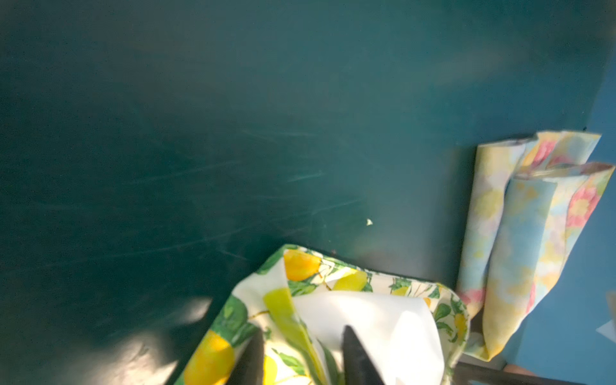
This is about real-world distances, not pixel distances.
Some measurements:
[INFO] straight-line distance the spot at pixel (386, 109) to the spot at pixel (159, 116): 9.8 cm
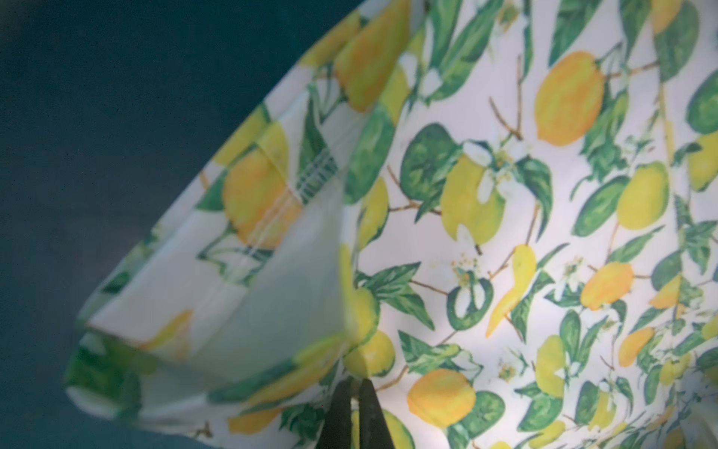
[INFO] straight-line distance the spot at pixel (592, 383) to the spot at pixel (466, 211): 12.4 cm
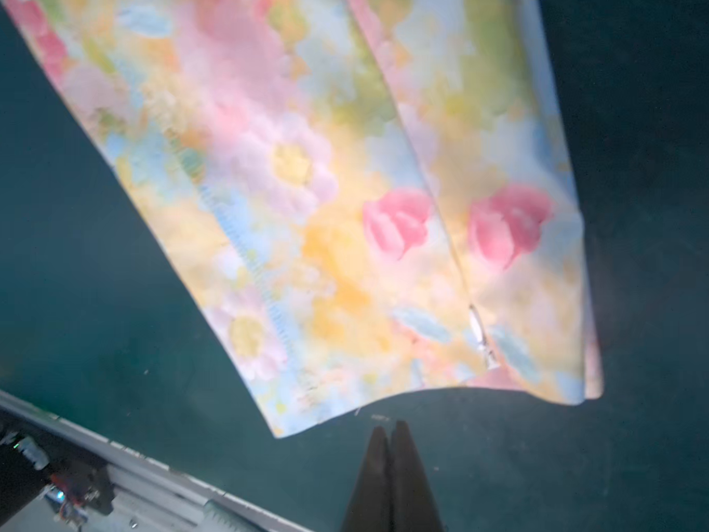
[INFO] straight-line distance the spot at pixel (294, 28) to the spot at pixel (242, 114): 4.0 cm
